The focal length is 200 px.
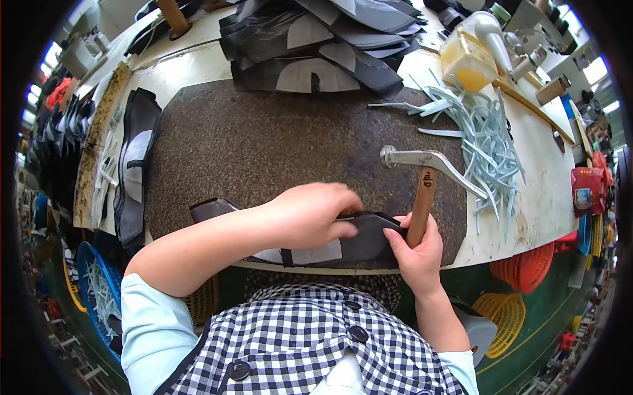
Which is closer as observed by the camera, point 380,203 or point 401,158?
point 401,158

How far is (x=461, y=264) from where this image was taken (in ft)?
1.067

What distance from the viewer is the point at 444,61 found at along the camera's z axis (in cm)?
35.4

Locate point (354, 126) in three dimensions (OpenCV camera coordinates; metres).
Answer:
(0.052, -0.120, 0.325)

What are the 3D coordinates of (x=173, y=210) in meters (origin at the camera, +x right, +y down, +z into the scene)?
(-0.276, 0.024, 0.299)

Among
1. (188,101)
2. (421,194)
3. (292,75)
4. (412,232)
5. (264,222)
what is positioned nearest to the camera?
(264,222)

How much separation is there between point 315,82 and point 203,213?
0.273m

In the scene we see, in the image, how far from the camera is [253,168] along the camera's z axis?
12.25 inches

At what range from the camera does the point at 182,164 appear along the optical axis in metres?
0.309

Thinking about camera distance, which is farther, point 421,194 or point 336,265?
point 336,265

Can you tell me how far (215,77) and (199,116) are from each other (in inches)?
4.63

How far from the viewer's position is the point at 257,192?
0.308 metres

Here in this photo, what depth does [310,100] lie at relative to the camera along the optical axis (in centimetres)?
32.9

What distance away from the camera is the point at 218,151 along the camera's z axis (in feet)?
1.028

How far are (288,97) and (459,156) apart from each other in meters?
0.347

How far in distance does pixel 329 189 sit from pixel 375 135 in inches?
6.16

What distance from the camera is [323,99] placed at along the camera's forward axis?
0.330 m

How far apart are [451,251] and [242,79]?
507 mm

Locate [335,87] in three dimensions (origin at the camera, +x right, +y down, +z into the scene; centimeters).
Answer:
(2.1, -18.7, 30.8)

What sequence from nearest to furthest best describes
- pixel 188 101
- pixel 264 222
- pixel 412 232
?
1. pixel 264 222
2. pixel 412 232
3. pixel 188 101

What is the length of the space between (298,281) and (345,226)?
148 millimetres

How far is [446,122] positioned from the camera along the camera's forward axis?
337 millimetres
